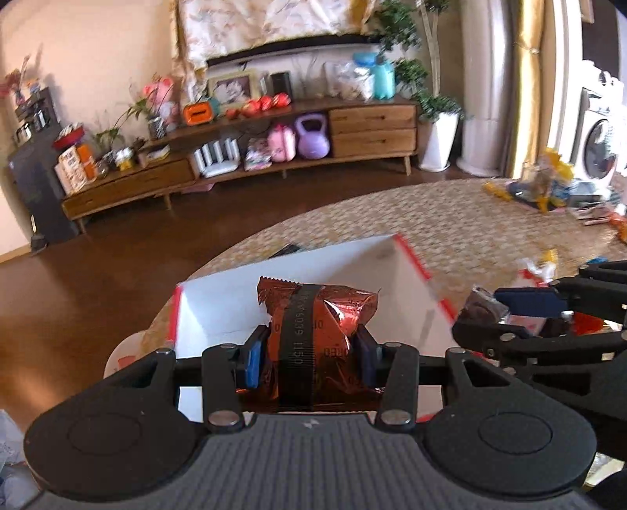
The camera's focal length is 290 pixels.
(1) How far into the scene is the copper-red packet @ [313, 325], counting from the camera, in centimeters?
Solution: 12.3 cm
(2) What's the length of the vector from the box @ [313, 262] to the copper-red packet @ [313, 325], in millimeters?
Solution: 230 mm
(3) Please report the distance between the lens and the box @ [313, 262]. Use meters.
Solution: 0.351 m
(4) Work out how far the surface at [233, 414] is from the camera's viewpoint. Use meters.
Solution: 0.061 m
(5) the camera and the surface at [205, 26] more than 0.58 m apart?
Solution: yes
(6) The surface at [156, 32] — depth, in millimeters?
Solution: 1229 mm
